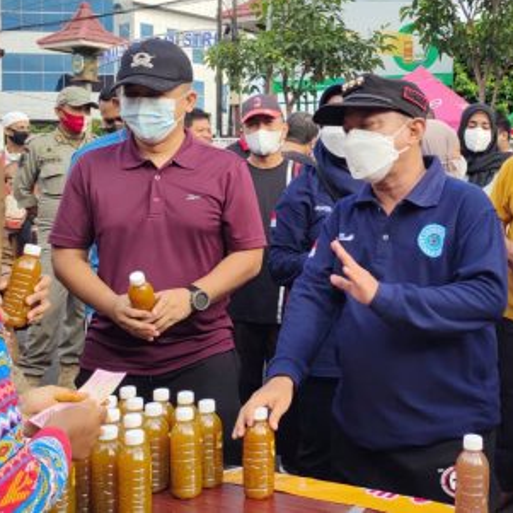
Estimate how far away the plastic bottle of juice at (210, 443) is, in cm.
227.7
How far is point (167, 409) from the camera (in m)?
2.387
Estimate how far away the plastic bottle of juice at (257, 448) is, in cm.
216.2
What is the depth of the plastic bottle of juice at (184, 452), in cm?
217.8
